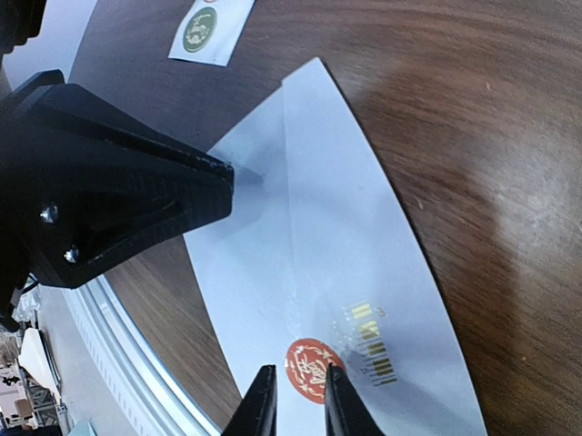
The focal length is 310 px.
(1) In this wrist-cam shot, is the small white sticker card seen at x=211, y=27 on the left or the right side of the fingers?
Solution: Left for the small white sticker card seen at x=211, y=27.
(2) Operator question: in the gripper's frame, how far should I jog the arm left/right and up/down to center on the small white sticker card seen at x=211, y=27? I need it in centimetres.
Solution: Aligning the claw with the small white sticker card seen at x=211, y=27 in the end effector's frame takes 5 cm left and 13 cm up.
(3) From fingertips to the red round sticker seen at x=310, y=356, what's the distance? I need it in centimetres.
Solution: The gap is 3 cm.
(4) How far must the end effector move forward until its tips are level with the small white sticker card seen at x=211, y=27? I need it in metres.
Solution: Something like 0.13 m.
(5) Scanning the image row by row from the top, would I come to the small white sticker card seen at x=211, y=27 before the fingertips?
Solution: Yes.
